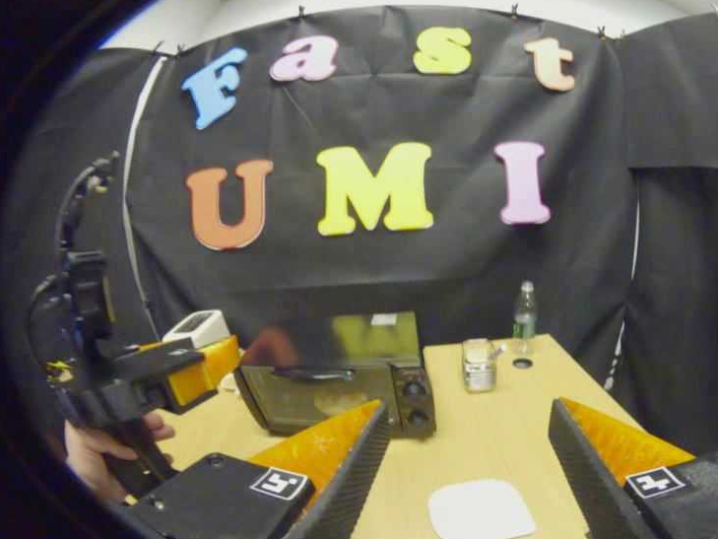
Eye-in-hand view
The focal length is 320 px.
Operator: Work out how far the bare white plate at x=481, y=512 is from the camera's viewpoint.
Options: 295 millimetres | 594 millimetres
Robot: 295 millimetres
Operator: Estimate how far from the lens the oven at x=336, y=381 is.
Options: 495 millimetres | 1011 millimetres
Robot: 495 millimetres
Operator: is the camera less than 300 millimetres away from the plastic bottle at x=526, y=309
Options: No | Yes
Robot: No
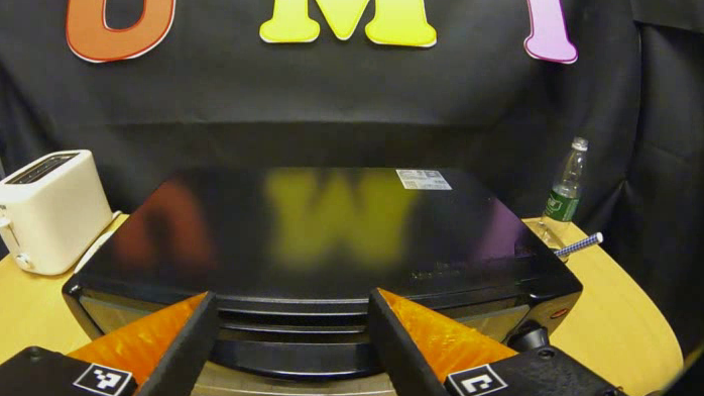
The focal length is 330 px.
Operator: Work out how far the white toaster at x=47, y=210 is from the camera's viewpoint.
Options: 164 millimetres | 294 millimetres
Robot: 294 millimetres
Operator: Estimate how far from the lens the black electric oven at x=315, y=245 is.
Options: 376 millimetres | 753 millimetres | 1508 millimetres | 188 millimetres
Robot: 188 millimetres
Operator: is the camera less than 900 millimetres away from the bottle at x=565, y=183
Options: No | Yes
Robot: Yes
